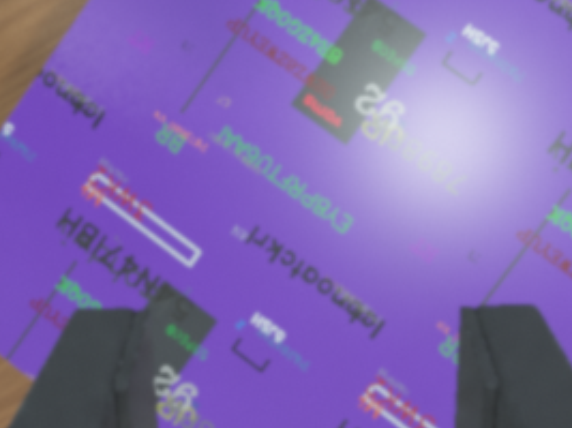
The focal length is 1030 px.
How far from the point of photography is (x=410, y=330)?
0.247 meters

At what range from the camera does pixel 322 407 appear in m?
0.251

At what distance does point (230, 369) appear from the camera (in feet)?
0.832

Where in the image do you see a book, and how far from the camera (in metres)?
(476, 82), 0.241 metres

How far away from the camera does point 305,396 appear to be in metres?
0.251

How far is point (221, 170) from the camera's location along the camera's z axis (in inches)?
9.89

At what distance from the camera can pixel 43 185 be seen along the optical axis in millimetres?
258

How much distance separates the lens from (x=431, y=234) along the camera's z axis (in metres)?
0.245
